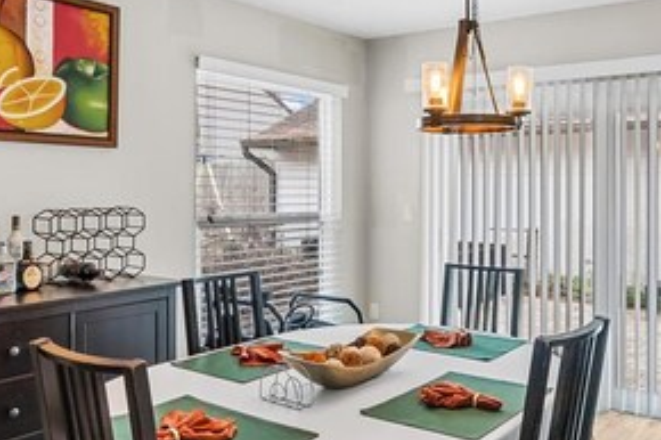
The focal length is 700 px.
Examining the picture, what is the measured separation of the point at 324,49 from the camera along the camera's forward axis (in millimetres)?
4993

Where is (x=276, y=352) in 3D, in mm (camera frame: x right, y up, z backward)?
(-180, -460, -2475)

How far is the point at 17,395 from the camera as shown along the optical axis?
279 cm

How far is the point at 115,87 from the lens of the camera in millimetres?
3628

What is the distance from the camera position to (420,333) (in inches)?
104

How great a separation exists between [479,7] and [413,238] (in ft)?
5.61

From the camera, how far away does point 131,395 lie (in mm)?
1353

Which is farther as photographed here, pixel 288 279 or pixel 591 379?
pixel 288 279

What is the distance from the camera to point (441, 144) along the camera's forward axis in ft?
16.2

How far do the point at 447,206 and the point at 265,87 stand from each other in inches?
59.8

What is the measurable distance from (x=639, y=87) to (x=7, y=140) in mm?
3421

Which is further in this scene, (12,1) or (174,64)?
(174,64)

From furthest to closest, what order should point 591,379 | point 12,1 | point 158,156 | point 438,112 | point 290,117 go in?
1. point 290,117
2. point 158,156
3. point 12,1
4. point 438,112
5. point 591,379

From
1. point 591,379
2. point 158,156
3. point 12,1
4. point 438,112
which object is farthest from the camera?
point 158,156

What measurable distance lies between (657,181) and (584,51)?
3.13 feet

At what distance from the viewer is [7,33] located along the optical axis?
126 inches

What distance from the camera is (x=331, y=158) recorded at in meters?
5.17

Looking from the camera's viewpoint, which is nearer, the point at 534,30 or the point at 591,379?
the point at 591,379

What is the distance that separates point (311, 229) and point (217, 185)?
0.93 metres

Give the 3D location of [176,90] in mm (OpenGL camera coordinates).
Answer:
(-853, 734, -3980)

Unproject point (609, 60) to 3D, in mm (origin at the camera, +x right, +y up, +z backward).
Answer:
(1721, 981, -4176)

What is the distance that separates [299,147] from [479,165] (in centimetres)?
126

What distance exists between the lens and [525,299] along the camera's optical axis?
4.60 metres
